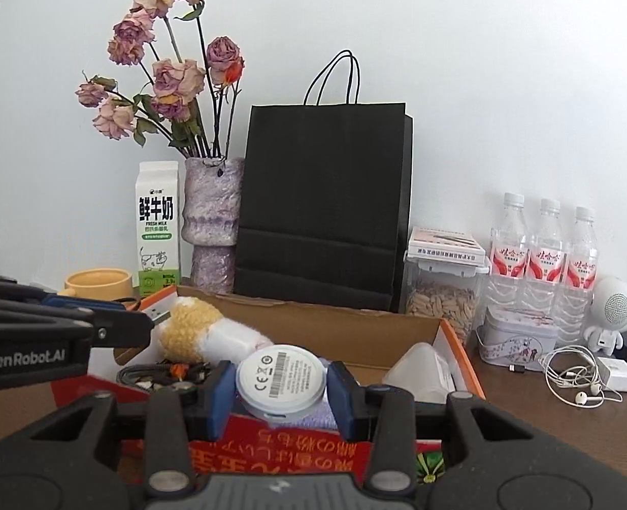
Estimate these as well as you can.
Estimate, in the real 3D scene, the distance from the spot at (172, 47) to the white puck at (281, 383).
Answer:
81.6 centimeters.
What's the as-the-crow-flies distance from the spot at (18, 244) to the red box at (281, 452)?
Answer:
141.0 centimeters.
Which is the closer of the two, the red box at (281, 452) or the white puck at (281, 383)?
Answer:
The white puck.
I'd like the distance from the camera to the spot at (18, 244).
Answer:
109.6 centimeters.
